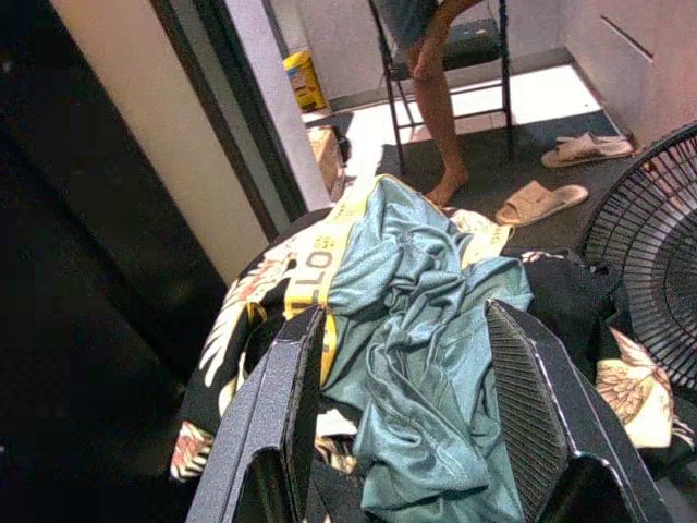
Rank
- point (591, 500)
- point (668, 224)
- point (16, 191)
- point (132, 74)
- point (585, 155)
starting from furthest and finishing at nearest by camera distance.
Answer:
point (585, 155) > point (132, 74) > point (668, 224) > point (16, 191) > point (591, 500)

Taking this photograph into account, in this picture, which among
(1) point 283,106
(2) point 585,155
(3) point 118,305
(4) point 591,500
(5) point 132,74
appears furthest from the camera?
(2) point 585,155

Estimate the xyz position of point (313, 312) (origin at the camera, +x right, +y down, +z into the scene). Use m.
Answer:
(-0.009, 0.012, 0.104)

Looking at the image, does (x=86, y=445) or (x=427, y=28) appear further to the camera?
(x=427, y=28)

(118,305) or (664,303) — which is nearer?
(118,305)

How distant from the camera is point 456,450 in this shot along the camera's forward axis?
9.77 inches

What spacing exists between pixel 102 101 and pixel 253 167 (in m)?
0.735

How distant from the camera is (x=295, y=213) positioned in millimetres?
1217

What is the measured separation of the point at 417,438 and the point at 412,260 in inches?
4.57

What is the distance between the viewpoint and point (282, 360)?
84mm

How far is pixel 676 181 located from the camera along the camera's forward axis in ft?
1.453

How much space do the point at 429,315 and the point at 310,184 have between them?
104.1 cm

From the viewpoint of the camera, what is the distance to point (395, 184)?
1.247 ft

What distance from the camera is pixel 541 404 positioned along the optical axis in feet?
0.251

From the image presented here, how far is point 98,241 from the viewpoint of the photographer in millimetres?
323

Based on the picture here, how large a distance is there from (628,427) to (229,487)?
0.273 m

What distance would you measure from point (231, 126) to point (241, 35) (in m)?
0.203

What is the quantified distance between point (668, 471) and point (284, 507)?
278 millimetres

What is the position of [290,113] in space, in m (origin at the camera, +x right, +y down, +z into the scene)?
(-0.167, -0.399, 1.203)

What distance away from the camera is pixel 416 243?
32.4 centimetres

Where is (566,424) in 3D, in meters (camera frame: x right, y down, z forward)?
(0.034, 0.025, 0.070)

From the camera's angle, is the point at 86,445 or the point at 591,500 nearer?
the point at 591,500

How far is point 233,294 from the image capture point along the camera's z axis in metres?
0.385
